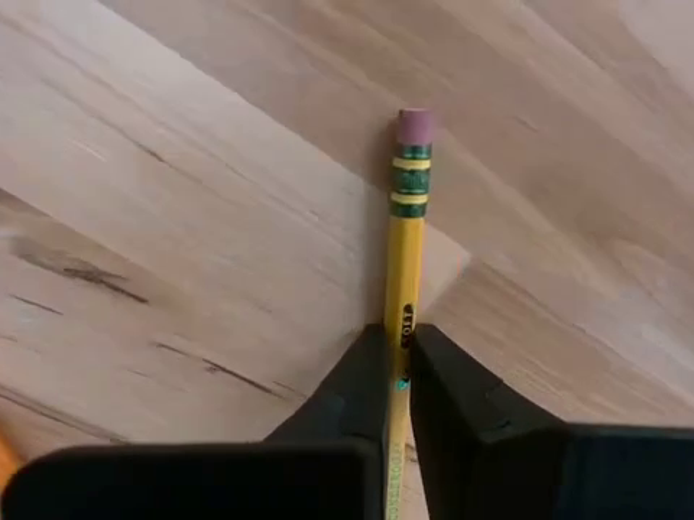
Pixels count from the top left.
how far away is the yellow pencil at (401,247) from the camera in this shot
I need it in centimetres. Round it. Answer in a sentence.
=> From where the picture was taken, the yellow pencil at (401,247) is about 9 centimetres away.
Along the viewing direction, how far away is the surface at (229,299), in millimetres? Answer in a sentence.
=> The distance between the lens and the surface at (229,299) is 107 millimetres.
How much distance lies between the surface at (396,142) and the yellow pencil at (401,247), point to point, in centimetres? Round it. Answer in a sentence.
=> As the crow flies, the surface at (396,142) to the yellow pencil at (401,247) is 2 centimetres.
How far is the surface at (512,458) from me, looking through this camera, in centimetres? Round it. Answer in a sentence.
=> The surface at (512,458) sits 5 centimetres from the camera.
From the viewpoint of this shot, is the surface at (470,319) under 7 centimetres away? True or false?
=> False
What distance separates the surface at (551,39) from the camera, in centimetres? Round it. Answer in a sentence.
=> The surface at (551,39) is at a depth of 9 centimetres.
